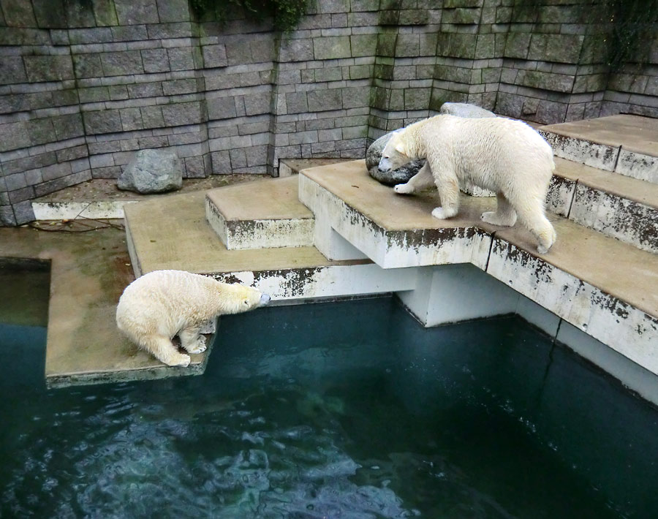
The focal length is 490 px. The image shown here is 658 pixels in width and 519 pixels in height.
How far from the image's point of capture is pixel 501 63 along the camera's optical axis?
26.8 ft

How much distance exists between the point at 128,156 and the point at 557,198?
6.46 metres

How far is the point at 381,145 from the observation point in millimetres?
5777

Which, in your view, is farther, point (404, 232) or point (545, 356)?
point (545, 356)

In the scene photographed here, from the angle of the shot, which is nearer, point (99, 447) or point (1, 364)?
point (99, 447)

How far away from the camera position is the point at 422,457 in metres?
3.97

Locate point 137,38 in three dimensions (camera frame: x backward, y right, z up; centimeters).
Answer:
(-740, -287, 331)

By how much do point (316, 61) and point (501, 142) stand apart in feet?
17.6

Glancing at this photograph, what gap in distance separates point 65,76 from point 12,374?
4.74 m

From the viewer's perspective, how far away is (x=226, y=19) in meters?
7.81

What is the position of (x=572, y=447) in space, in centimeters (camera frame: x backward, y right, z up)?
(-417, 205, -159)

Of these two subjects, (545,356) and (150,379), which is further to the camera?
(545,356)

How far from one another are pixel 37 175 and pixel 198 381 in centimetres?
473

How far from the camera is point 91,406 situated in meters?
4.13

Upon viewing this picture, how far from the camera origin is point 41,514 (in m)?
3.34

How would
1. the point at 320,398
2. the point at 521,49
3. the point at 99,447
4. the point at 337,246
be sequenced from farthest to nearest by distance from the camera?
the point at 521,49 → the point at 337,246 → the point at 320,398 → the point at 99,447

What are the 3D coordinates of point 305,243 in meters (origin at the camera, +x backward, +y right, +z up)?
(-5.89, -0.28, 0.20)

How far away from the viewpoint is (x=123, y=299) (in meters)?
4.15

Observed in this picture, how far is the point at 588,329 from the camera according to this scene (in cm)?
355

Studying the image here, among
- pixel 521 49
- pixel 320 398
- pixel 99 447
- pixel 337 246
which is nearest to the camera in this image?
pixel 99 447

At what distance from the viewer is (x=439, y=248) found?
4.48 metres

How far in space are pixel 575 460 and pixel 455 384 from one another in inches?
45.7
